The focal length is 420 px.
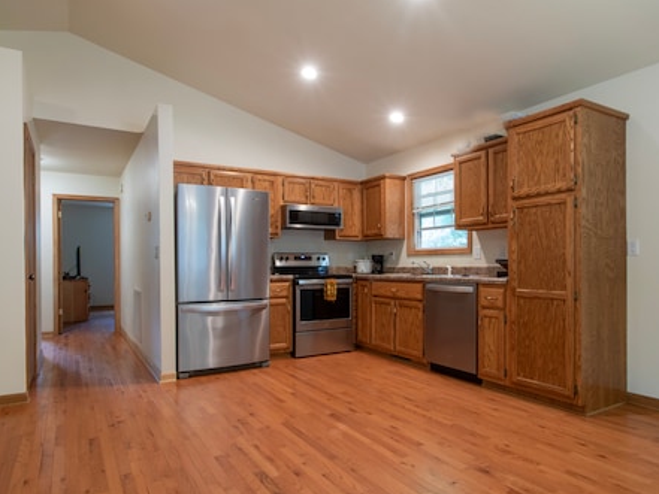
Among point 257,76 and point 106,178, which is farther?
point 106,178

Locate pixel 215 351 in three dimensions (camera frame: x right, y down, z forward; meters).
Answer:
(-1.13, 1.04, 4.09)

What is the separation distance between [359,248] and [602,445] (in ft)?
13.1

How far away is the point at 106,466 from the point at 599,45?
4.22 metres

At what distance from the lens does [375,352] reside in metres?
5.06

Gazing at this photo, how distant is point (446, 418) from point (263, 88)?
385 centimetres

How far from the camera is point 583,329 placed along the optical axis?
3.00 meters

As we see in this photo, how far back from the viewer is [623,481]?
81.9 inches

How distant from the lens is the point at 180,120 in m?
5.05

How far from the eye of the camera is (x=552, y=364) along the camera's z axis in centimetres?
314

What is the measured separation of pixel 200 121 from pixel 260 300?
7.82 ft

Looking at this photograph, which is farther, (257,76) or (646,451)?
(257,76)

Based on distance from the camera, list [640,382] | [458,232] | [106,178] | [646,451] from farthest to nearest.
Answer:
[106,178]
[458,232]
[640,382]
[646,451]

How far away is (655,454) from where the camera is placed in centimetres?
237

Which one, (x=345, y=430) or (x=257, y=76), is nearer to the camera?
(x=345, y=430)

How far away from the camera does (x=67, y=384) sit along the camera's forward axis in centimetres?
372

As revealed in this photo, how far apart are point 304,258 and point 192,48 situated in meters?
2.65

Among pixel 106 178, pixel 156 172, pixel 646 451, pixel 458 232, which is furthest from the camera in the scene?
pixel 106 178

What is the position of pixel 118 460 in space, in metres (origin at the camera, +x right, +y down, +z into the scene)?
(-1.18, 1.20, 2.26)

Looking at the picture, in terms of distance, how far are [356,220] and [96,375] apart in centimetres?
357

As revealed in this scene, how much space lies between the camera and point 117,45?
4599mm

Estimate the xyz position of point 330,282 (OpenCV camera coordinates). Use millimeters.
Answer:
(12, 432, 4923)

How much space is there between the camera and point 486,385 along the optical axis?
3689mm
